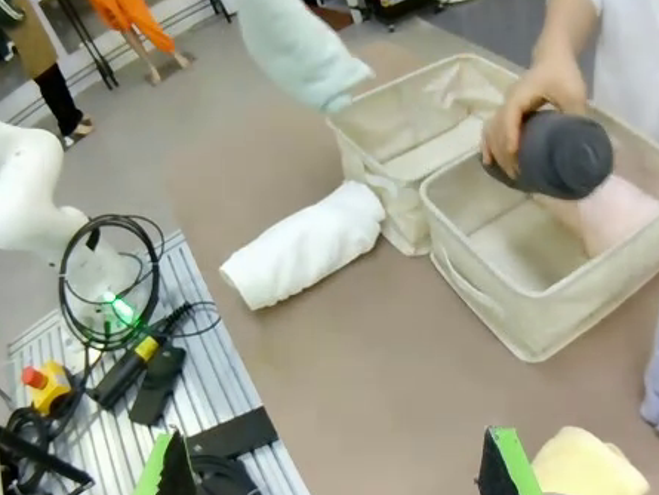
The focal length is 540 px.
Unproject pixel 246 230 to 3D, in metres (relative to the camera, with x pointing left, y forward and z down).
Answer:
(0.136, 0.873, -0.029)

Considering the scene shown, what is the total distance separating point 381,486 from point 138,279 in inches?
27.17

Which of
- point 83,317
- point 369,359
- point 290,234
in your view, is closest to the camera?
point 369,359

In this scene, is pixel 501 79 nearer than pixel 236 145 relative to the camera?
Yes

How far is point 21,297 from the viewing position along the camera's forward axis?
252.4cm

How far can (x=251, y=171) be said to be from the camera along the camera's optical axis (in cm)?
97.9

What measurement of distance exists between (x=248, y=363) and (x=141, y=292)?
0.427m

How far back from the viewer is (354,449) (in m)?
0.576

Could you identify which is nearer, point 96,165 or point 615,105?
point 615,105

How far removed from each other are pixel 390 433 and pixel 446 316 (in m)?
0.166

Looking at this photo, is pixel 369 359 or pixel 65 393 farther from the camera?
pixel 65 393

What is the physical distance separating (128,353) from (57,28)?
3726 millimetres

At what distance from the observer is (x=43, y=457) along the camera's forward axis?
632 mm

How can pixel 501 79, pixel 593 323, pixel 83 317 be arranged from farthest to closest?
pixel 83 317, pixel 501 79, pixel 593 323

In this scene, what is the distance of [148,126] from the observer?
321.2 centimetres

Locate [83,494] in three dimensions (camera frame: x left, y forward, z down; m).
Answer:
(0.430, 0.794, 0.420)

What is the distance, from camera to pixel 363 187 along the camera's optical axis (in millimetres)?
750

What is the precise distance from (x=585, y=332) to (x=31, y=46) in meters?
3.442

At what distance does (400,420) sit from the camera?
1.917 ft

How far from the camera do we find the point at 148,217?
8.422 feet

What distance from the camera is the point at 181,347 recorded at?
945 millimetres

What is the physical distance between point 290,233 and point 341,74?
217 mm

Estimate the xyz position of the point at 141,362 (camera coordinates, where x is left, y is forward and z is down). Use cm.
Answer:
(34.3, 92.1, 20.5)
